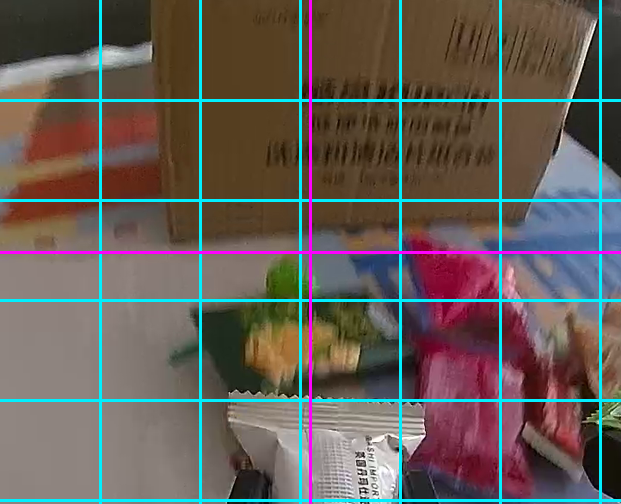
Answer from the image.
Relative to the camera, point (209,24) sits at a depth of 214 mm.
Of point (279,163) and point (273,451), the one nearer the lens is point (273,451).
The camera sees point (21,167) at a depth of 365 mm.
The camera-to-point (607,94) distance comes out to 723 mm.
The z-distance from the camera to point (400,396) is 216 mm.
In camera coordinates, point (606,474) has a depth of 118 mm.
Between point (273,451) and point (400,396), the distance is 111 mm.
